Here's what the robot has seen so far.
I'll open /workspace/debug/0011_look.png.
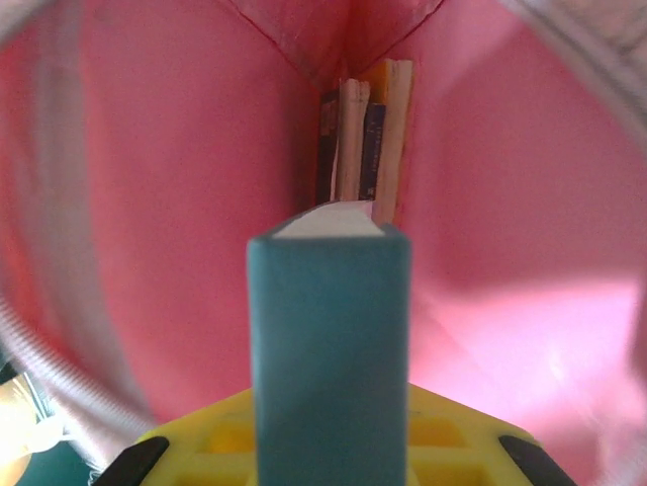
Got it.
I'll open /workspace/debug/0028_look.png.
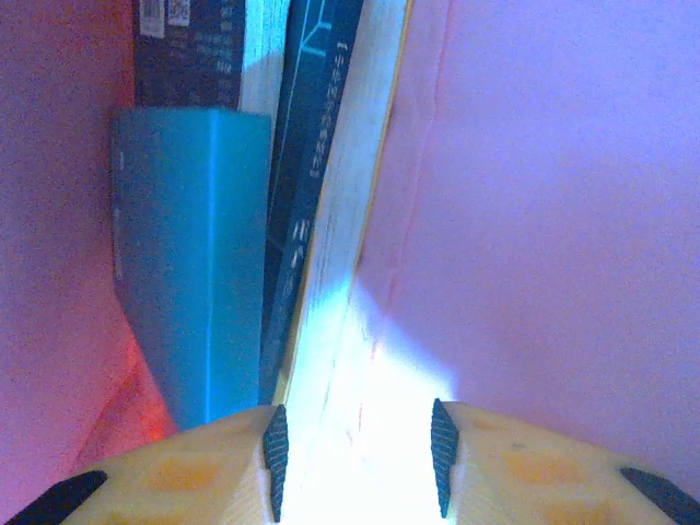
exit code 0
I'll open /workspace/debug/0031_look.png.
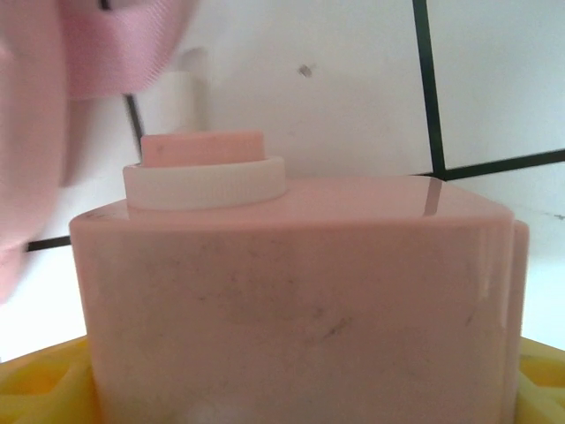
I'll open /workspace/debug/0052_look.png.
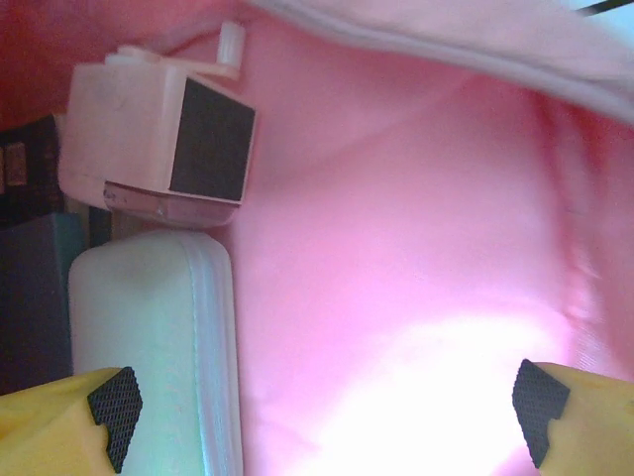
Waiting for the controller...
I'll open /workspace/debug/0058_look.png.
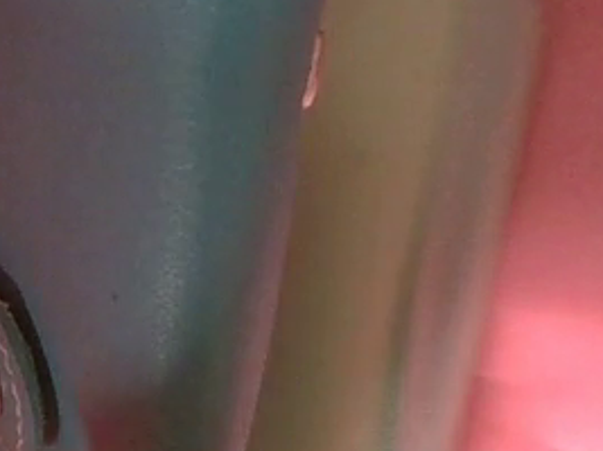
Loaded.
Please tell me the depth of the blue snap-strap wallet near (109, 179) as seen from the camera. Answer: 7.3 centimeters
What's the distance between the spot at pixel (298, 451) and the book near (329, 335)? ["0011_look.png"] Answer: 1.5 centimeters
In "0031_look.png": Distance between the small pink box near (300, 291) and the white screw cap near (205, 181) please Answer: 2.8 centimeters
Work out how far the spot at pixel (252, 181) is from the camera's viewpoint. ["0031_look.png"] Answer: 7.0 centimeters
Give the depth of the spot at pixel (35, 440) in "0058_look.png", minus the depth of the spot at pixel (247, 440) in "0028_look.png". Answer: 2.0 centimeters
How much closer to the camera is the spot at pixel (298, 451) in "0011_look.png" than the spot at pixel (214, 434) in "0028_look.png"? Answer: 2.6 centimeters
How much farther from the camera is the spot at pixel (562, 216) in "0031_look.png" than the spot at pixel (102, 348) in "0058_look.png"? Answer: 3.3 centimeters
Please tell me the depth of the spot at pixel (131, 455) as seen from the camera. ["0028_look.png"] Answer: 6.9 centimeters
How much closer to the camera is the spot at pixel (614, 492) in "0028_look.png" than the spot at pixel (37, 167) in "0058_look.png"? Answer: 2.5 centimeters
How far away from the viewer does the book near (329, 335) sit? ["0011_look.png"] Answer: 4.8 centimeters
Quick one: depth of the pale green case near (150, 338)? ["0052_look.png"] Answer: 16.7 centimeters
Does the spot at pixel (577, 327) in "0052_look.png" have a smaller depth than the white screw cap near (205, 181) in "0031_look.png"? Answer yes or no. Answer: No
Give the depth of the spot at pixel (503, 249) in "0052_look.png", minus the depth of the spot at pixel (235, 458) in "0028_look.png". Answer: 9.1 centimeters
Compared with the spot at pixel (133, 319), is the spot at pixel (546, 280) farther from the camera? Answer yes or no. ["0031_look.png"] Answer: Yes
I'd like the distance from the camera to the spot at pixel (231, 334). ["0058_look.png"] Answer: 7.2 centimeters
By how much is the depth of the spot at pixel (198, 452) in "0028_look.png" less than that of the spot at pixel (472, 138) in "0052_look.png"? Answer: 9.3 centimeters
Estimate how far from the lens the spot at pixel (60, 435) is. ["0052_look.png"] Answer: 6.9 centimeters
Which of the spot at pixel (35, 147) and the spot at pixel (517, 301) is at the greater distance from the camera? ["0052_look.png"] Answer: The spot at pixel (35, 147)
